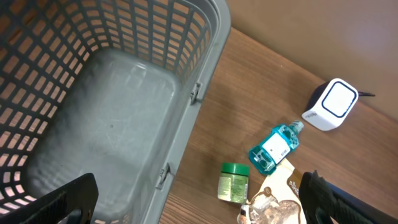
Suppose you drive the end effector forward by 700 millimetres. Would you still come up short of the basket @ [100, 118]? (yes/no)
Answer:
No
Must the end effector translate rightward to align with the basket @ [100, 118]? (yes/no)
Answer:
No
